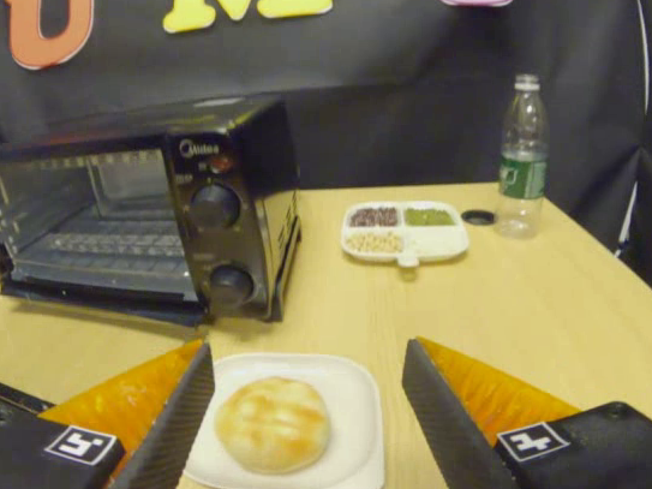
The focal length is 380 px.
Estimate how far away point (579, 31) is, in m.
0.606
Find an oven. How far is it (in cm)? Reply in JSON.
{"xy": [131, 210], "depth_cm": 50.5}
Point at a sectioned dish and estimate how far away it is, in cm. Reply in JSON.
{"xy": [405, 232], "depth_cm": 47.4}
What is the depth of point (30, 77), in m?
0.737
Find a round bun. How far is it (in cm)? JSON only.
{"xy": [271, 423], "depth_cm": 18.9}
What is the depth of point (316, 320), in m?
0.350
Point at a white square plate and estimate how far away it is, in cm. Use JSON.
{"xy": [362, 430], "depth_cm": 21.3}
